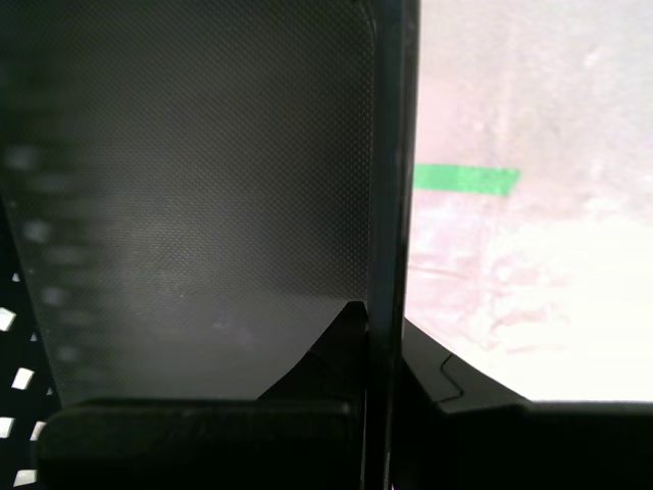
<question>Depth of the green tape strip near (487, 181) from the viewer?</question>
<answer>290 mm.</answer>
